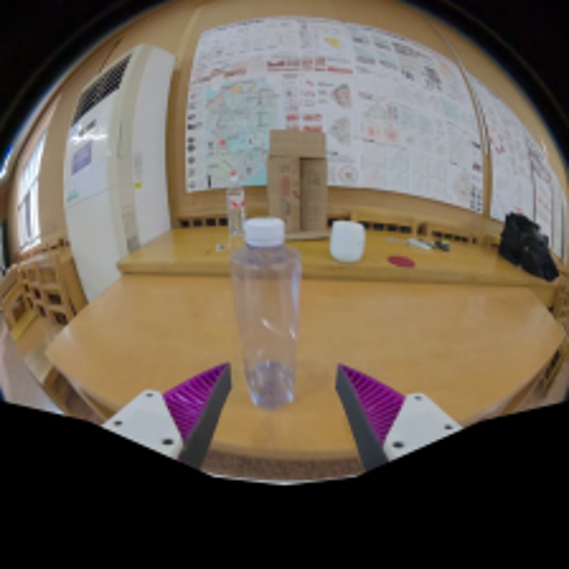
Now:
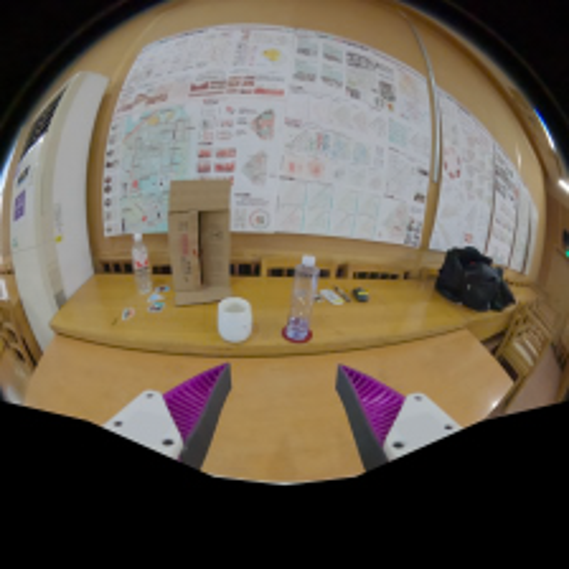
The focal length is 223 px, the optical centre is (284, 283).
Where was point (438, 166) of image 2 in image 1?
[486, 141]
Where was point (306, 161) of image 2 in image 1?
[382, 127]
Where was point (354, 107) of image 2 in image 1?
[411, 87]
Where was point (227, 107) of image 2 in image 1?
[306, 81]
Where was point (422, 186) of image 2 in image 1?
[477, 157]
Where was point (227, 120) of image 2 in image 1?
[309, 91]
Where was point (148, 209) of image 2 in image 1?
[237, 165]
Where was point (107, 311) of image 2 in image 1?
[197, 247]
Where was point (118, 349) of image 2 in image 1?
[210, 277]
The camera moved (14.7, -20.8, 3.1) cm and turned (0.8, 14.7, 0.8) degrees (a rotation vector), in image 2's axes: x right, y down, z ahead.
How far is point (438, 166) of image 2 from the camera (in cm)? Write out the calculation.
In image 1: (486, 141)
Lens distortion: too large to triangulate
Depth ≈ 89.3 cm
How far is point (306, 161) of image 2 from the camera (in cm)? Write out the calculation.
In image 1: (382, 127)
Lens distortion: too large to triangulate
Depth ≈ 83.1 cm
